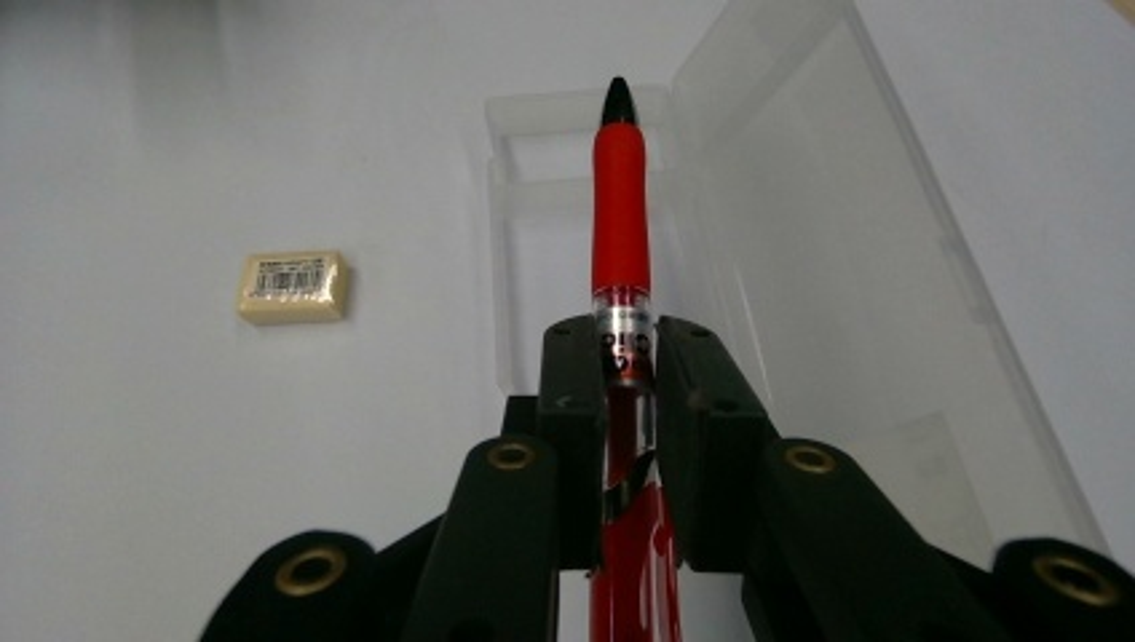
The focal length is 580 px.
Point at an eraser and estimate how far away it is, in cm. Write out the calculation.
Pixel: (293, 282)
Edge pixels: (239, 288), (346, 288)
Apparent span = 346 - 239 = 107 px
Actual span ≈ 3.5 cm
Distance = focal length · actual span / apparent span = 580 · 3.5 / 107 = 19.0 cm
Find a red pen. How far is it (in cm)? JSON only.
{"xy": [635, 576], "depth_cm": 8.1}
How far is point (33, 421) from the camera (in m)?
0.191
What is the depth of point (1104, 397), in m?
0.189
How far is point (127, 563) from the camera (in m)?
0.172
